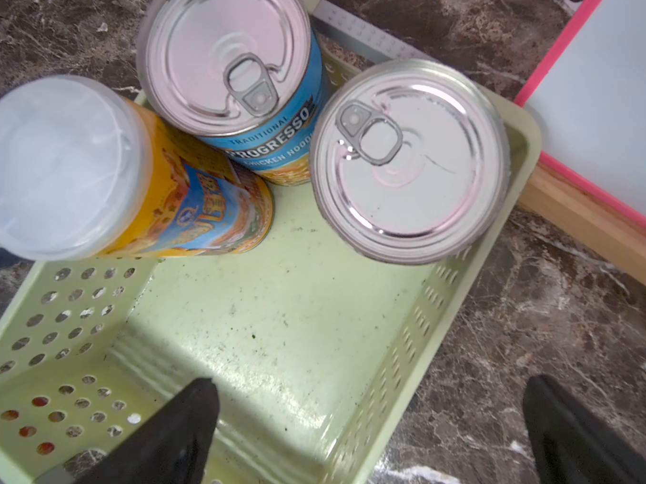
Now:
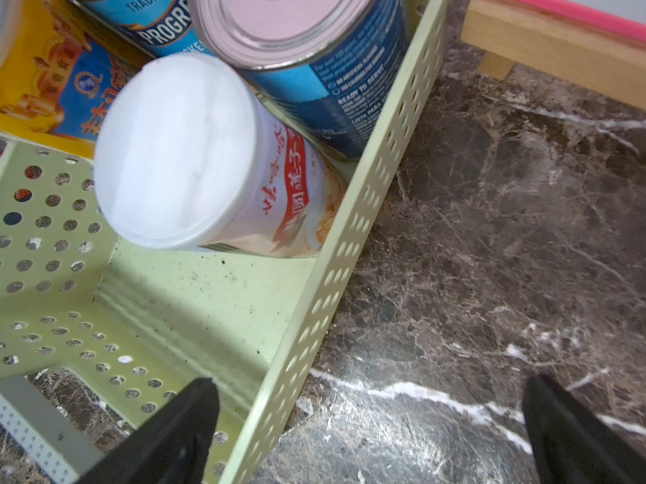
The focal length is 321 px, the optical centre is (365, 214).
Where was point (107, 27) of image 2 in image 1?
[191, 138]
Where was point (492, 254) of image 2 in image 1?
[506, 362]
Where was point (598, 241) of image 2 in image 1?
[590, 362]
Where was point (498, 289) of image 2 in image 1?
[508, 393]
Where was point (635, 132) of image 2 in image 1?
[628, 276]
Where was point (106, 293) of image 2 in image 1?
[120, 352]
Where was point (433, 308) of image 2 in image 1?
[452, 403]
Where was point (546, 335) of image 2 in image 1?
hidden
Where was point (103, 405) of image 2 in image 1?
hidden
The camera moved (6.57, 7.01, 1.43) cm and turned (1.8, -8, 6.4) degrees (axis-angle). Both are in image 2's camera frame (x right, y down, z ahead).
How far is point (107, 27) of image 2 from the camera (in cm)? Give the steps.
Match in image 1: (191, 138)
Lens distortion: small, but non-square pixels can throw off triangulation
Depth ≈ 17.1 cm
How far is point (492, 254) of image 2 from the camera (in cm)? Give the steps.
Match in image 1: (506, 362)
Lens distortion: small, but non-square pixels can throw off triangulation
Depth ≈ 19.7 cm
